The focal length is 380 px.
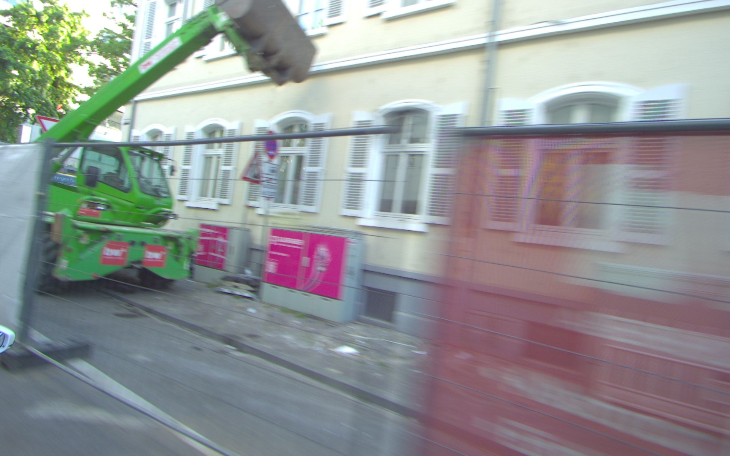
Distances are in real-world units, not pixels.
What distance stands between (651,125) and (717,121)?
147 mm

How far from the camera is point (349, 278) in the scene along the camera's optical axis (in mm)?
6672

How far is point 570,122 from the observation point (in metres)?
1.20

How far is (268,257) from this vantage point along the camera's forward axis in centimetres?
760

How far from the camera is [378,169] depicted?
23.9ft

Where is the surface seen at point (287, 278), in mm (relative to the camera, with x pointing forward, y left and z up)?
(7278, 1543, -751)

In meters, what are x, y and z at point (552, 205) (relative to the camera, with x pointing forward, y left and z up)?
(1.27, -0.63, 0.11)

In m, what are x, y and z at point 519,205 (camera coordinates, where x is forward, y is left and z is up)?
(1.35, -0.55, 0.11)

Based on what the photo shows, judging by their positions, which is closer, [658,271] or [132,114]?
[658,271]

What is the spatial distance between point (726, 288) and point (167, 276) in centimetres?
774

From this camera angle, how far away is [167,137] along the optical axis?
36.0 ft

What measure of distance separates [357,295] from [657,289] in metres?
5.91

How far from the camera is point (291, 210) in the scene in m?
8.48

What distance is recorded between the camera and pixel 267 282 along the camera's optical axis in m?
7.54

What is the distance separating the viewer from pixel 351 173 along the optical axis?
7337 mm

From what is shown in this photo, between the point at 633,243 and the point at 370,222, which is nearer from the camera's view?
the point at 633,243

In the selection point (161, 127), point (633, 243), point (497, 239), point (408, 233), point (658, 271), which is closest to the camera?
point (633, 243)

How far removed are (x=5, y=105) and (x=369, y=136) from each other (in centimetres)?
3255

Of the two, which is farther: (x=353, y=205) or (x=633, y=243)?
(x=353, y=205)

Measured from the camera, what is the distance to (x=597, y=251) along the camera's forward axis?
1.19 meters

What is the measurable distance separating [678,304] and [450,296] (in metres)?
5.15

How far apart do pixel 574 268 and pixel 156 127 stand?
42.1ft

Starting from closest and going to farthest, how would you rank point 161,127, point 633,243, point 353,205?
1. point 633,243
2. point 353,205
3. point 161,127
